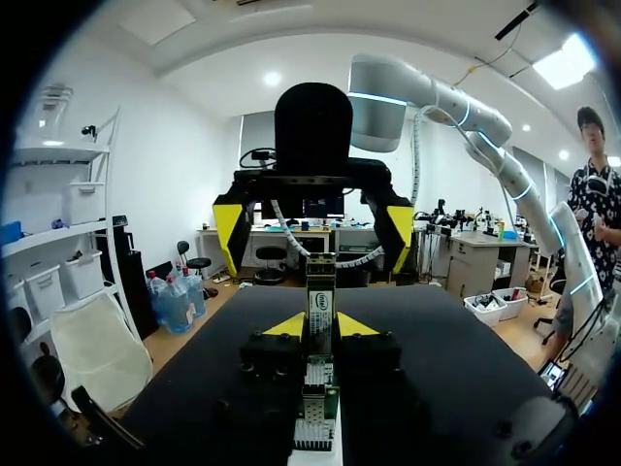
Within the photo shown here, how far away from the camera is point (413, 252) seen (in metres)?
2.573

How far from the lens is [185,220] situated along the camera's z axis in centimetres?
221.4

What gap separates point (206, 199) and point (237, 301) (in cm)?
263.6

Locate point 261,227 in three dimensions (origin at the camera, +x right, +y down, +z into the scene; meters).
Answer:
(-0.797, -0.133, 2.711)

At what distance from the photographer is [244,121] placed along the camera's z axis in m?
2.889

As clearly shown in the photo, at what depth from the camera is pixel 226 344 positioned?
1.132ft

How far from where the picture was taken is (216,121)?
8.431ft

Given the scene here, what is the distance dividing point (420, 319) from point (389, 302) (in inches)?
4.86

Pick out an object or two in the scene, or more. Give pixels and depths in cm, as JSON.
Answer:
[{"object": "optical module", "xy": [320, 300], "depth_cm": 11.9}]

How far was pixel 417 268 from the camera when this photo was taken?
252.9 centimetres

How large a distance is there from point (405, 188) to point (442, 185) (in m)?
0.644

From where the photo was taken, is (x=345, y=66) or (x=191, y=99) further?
(x=191, y=99)

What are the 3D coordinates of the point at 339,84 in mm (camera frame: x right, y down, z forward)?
(242, -1922, 2045)

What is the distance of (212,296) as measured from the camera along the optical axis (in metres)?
2.113

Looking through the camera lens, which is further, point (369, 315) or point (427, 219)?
point (427, 219)

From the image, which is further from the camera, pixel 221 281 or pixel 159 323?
pixel 221 281

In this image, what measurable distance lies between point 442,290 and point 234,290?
92.76 inches

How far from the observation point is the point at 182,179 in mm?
2075
